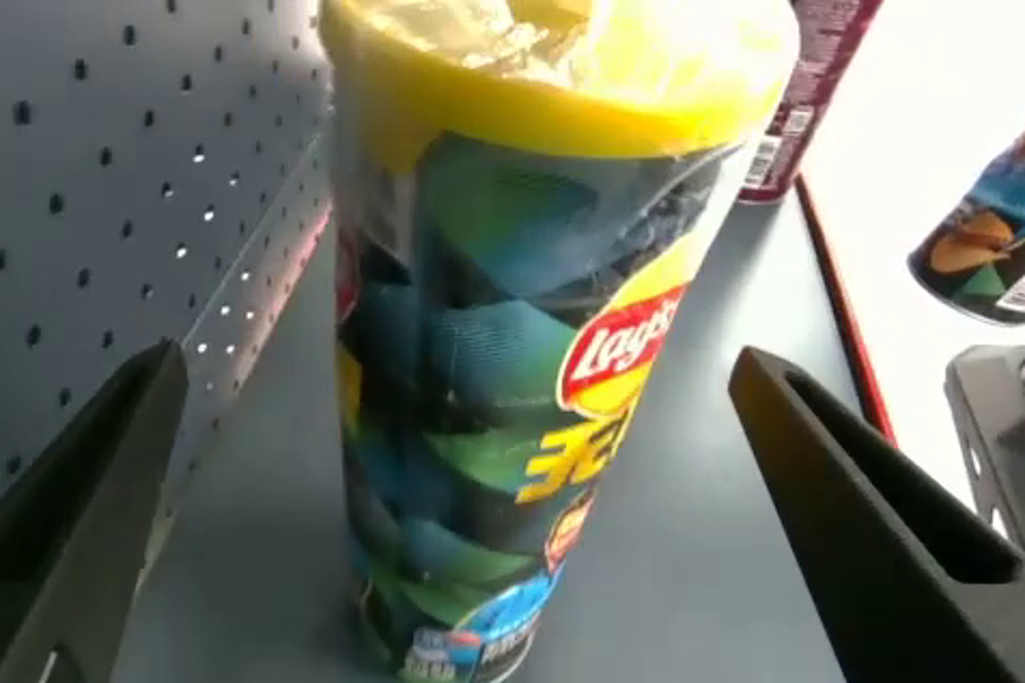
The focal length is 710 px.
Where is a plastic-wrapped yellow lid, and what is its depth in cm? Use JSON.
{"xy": [552, 76], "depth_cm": 9.0}
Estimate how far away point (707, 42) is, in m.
0.098
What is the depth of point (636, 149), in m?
0.094
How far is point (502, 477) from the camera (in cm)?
14.9
